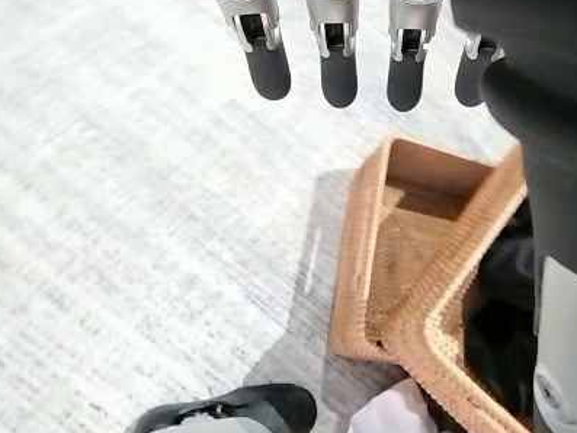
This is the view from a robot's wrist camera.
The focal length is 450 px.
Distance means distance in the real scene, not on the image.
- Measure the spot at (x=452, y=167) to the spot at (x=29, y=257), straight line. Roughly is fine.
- 52 cm
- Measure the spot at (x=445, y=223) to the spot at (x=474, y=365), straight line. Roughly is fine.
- 24 cm
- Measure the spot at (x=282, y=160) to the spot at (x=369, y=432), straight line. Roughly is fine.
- 37 cm
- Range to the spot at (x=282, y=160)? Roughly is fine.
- 65 cm
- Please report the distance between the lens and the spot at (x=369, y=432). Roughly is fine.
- 55 cm
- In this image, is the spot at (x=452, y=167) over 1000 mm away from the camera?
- No
